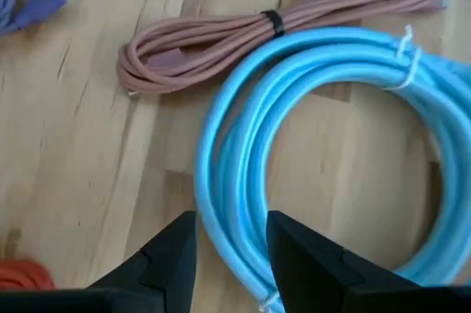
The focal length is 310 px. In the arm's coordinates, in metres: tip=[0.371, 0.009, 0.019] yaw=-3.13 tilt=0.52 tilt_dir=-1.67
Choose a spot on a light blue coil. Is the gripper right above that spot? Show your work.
Light blue coil: at (340, 53)
Spot straight below the gripper: (233, 222)
Offset right in the image ≈ 0.047 m
Offset up in the image ≈ 0.070 m
Image right, in the arm's axes = (cos(yaw), sin(yaw)) = (cos(-3.13), sin(-3.13)) = (-1.000, -0.012)
Image up, in the arm's axes = (-sin(yaw), cos(yaw)) = (0.012, -1.000)
Move = offset right × image right + offset up × image up = 0.047 × (-1.000, -0.012) + 0.070 × (0.012, -1.000) = (-0.046, -0.071) m
New position = tip + move = (0.371, 0.009) + (-0.046, -0.071) = (0.325, -0.062) m
Distance to move = √((-0.046)² + (-0.071)²) = 0.085 m
Lined up (within 0.02 m)? 0.085 ≥ 0.02, so no
